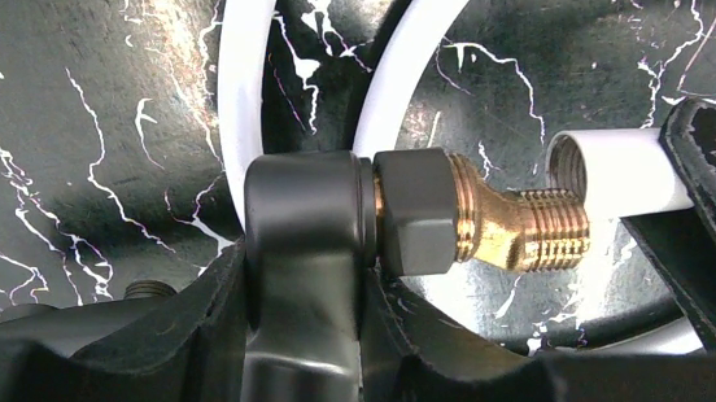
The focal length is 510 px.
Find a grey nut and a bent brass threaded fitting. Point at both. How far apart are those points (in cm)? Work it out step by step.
Grey nut: pixel (418, 241), depth: about 10.4 cm
Bent brass threaded fitting: pixel (516, 231), depth: about 11.4 cm
Gap across the image: about 2.4 cm
Depth gap = 11.4 - 10.4 = 1.0 cm
Straight-line distance = sqrt(gap across the image^2 + depth gap^2) = sqrt(2.4^2 + 1.0^2) = 2.6 cm
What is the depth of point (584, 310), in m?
0.25
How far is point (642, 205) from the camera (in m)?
0.12
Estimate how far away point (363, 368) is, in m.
0.13
